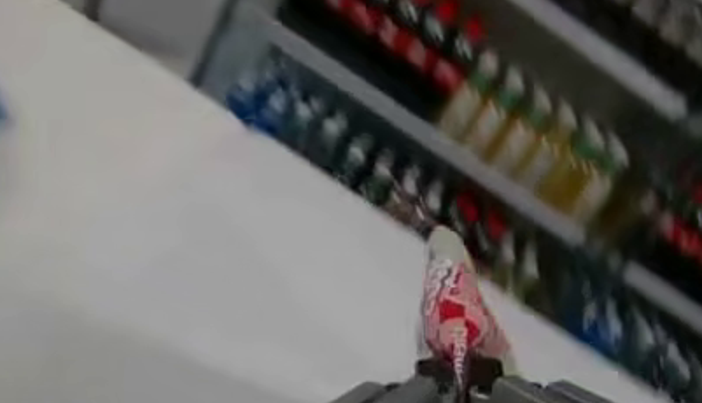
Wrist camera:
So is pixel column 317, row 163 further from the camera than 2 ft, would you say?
yes
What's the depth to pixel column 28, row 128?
1.4 ft from the camera.
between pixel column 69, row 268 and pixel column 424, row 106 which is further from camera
Pixel column 424, row 106, it's more distant.
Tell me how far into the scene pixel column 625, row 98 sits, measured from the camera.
4.8 ft.
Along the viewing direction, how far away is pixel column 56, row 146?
That's 1.4 ft.
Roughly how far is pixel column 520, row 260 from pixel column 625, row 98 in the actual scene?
Straight line: 1.7 ft.
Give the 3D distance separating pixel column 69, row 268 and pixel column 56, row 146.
roughly 0.4 ft
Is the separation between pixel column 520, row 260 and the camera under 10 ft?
yes
